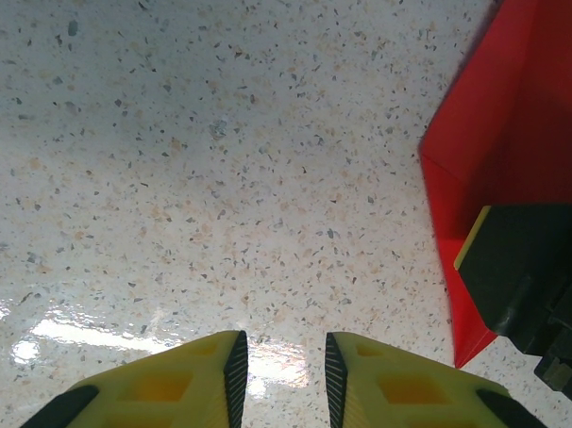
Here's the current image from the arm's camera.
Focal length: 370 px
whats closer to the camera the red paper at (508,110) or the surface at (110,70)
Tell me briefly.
I'd say the surface at (110,70).
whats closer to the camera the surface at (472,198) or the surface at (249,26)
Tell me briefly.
I'd say the surface at (249,26).
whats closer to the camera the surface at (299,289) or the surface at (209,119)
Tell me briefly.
I'd say the surface at (209,119).
